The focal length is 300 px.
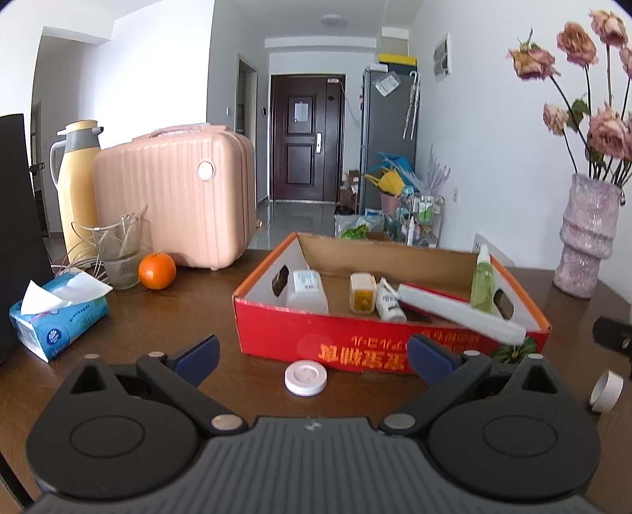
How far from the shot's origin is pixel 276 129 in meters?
4.360

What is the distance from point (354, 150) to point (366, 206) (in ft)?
5.923

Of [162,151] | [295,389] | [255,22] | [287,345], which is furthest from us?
[255,22]

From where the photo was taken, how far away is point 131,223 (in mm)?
420

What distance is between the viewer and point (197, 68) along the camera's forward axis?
2.123m

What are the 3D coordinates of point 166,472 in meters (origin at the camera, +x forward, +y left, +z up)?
(0.039, 0.027, -0.038)

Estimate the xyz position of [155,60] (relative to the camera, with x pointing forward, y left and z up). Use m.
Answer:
(2.077, 1.563, 1.990)

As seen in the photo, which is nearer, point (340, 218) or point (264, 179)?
point (340, 218)

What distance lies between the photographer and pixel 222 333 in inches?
13.30

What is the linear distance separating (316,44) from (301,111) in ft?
3.718

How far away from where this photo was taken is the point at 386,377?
276mm

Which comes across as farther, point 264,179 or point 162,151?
point 264,179

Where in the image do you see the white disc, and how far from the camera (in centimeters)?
(304, 377), 26.5 centimeters

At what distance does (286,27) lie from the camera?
3105 mm

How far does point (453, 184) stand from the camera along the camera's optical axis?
1730mm

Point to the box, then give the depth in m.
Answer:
(354, 344), 0.266 m

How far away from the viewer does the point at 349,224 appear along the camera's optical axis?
2.743 m

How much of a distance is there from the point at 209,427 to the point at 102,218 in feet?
1.836

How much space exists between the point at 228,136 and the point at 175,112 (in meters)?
2.525
